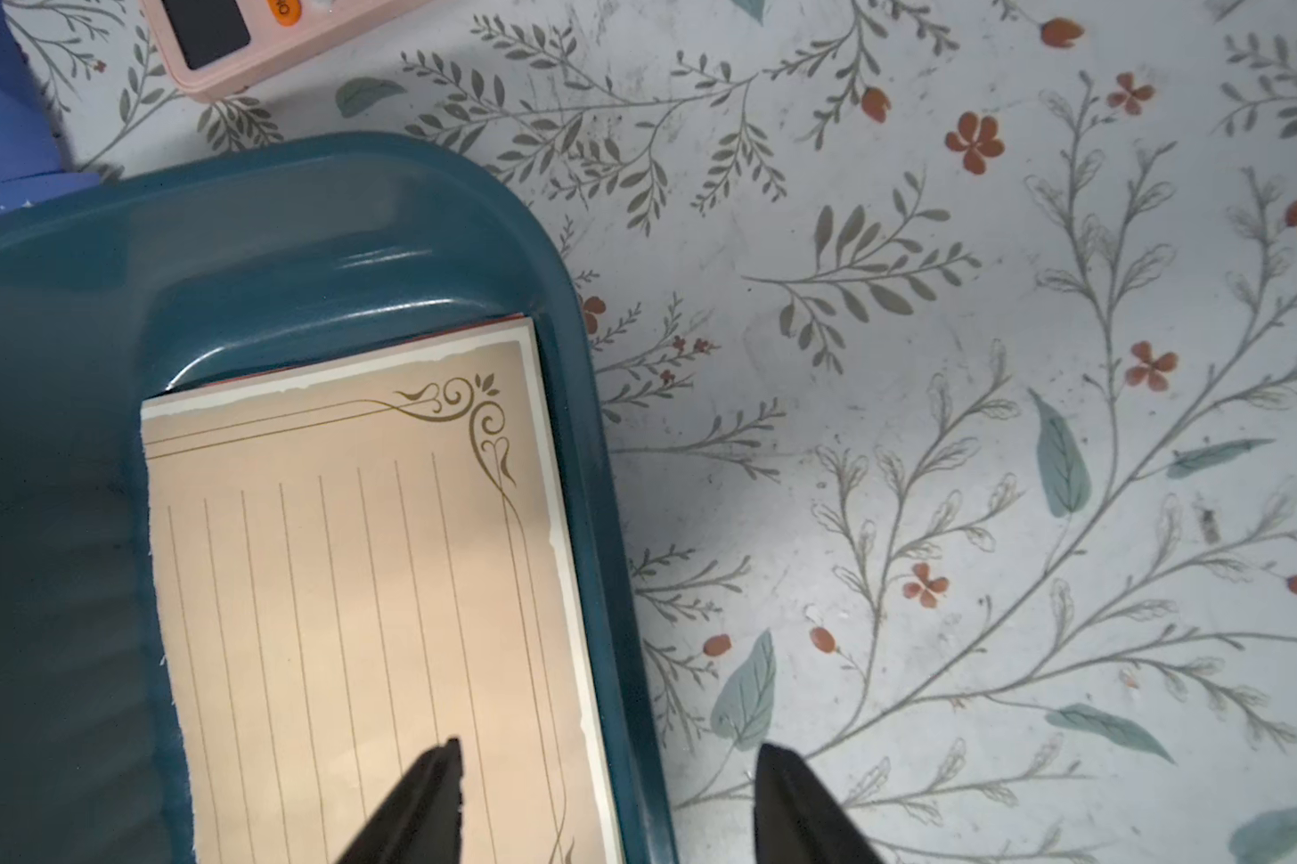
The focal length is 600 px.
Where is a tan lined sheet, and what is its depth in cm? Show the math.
Pixel: (364, 574)
Edge pixels: (178, 715), (584, 648)
Size in the image = √((584 − 178)² + (715 − 648)²) = 411 px
Real size ≈ 12.6 cm
Depth = focal length × real size ÷ size in the image = 600 × 12.6 ÷ 411 = 18.4 cm
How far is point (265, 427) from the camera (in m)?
0.183
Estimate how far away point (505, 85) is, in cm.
19.2
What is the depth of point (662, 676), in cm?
18.1
